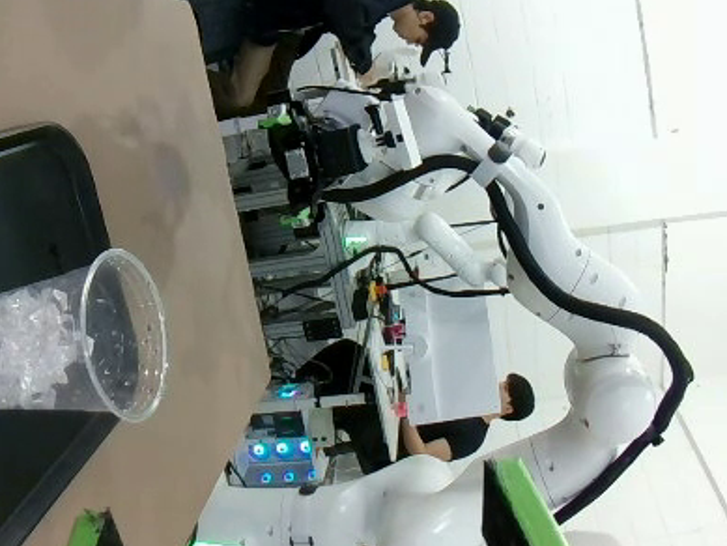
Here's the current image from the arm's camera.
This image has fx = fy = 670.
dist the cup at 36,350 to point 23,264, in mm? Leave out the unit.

194

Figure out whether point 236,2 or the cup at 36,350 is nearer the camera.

cup at 36,350

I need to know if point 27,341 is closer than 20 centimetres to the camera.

no

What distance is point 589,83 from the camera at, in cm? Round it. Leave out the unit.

380

